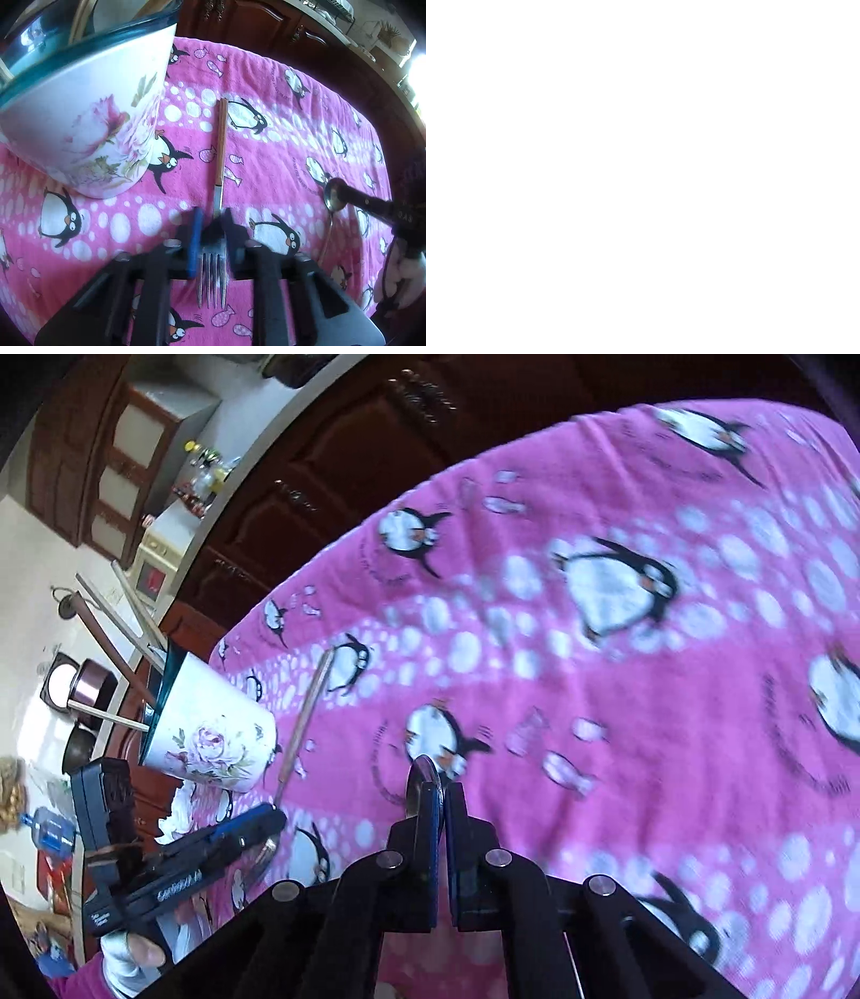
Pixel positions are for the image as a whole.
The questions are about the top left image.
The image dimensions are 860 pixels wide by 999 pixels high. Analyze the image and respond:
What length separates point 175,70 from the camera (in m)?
0.168

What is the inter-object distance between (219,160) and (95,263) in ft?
0.447

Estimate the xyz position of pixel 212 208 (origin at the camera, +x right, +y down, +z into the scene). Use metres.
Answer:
(0.001, 0.027, 0.129)

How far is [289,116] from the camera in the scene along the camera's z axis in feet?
0.677

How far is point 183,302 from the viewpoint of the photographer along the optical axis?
0.090 meters

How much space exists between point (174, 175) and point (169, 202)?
0.92 inches

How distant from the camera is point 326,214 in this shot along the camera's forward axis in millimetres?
154

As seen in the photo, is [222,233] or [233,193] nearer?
[222,233]

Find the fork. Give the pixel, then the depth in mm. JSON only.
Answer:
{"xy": [217, 202], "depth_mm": 130}

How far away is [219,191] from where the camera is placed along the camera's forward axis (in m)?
0.134

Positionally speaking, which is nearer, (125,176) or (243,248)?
(243,248)

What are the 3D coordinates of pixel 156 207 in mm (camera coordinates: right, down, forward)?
(-41, 26, 119)

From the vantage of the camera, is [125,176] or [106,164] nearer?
[106,164]

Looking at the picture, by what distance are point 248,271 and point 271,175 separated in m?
0.111

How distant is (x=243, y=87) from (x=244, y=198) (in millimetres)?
143

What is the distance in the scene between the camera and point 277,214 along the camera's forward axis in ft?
0.461

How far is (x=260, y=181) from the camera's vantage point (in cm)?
15.2

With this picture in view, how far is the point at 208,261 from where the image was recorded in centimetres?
10.7
